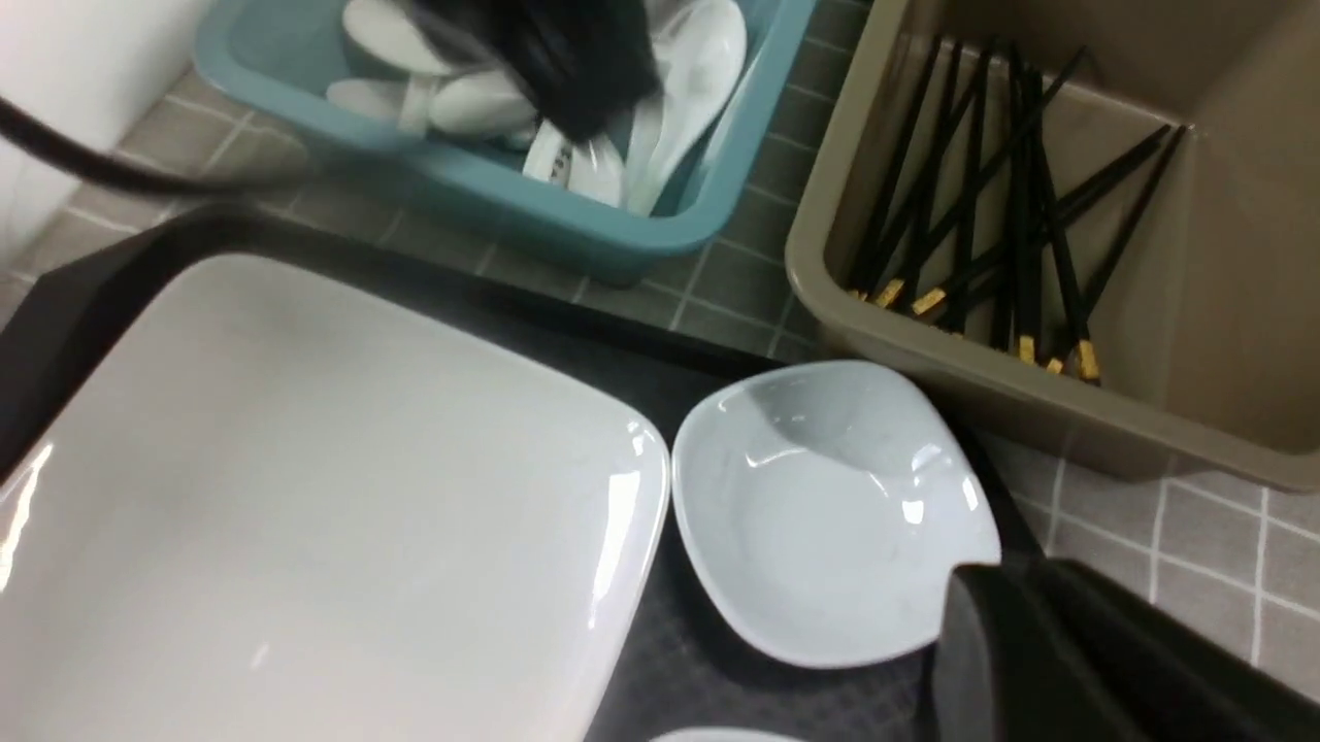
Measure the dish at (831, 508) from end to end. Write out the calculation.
True size ≈ 12.6 cm
Edge pixels: (775, 372), (889, 657)
Size in pixels = sqrt((889 - 775)^2 + (657 - 372)^2) = 307 px
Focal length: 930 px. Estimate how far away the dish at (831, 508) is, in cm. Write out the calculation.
Depth = focal length * true size / size in pixels = 930 * 12.6 / 307 = 38.2 cm
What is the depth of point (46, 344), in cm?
37.5
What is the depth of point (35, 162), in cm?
42.8
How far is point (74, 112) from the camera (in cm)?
41.6
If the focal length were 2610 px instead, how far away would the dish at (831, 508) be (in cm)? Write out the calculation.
Depth = focal length * true size / size in pixels = 2610 * 12.6 / 307 = 107.1 cm
